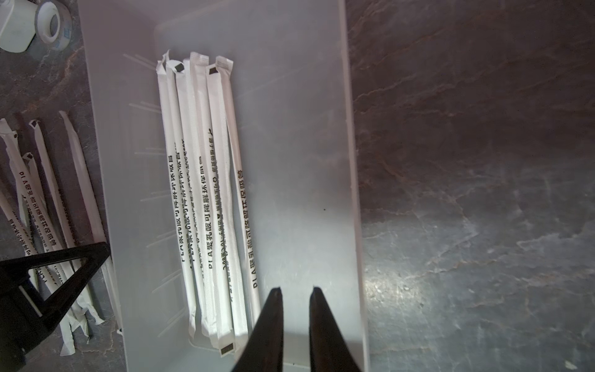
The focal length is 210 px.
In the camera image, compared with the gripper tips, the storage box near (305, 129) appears higher.
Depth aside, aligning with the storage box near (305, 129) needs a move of 0.8 cm right and 5.1 cm up.
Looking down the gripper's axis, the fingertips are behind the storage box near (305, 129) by 9.7 cm.
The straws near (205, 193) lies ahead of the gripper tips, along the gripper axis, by 9.3 cm.
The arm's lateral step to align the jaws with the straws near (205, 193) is 7.7 cm left.
